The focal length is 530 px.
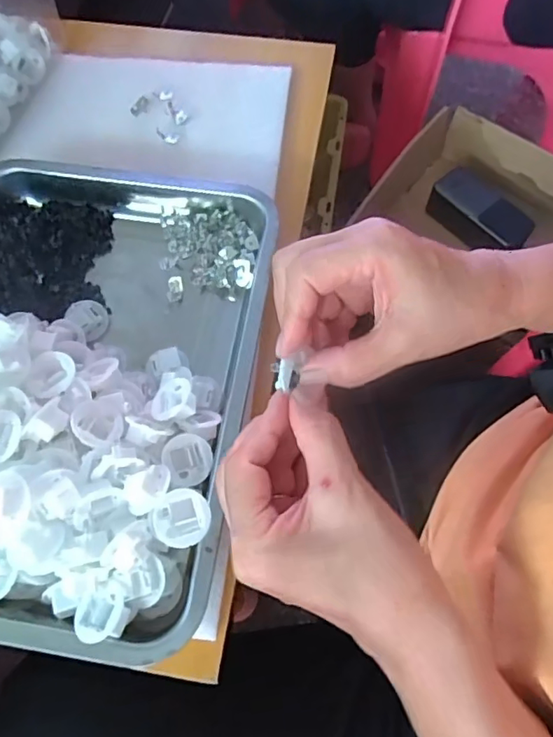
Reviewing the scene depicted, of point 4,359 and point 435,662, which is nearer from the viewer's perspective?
point 435,662

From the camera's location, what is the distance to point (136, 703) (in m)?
0.392

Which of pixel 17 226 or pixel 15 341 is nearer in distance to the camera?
pixel 15 341

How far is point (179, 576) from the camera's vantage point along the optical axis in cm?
35.9

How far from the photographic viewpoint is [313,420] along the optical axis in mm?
255

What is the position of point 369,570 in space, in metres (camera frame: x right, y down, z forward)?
(0.040, 0.088, 0.232)

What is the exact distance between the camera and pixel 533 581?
0.899 ft

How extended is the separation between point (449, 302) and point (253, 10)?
0.909 meters

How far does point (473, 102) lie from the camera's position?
4.002 feet

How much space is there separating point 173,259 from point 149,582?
10.71 inches

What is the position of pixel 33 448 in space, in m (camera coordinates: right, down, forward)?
(-0.160, 0.053, 0.351)

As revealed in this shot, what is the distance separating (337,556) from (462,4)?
2.813ft

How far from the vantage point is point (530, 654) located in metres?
0.259

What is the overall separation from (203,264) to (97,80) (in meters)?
0.282

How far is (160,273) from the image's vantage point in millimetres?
470

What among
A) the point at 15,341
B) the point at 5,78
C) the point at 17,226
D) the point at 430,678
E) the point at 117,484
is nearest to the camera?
the point at 430,678

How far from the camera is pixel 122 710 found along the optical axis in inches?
15.24

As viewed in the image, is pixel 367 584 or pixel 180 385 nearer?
pixel 367 584

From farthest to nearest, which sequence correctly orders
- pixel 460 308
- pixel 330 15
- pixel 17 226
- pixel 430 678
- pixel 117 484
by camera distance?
pixel 330 15
pixel 17 226
pixel 117 484
pixel 460 308
pixel 430 678

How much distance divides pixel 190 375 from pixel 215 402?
2.9cm

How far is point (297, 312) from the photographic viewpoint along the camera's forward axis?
267 millimetres

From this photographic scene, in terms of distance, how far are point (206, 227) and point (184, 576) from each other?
0.291 metres

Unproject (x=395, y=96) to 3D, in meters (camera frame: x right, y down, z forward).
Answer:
(0.217, -0.498, 0.974)
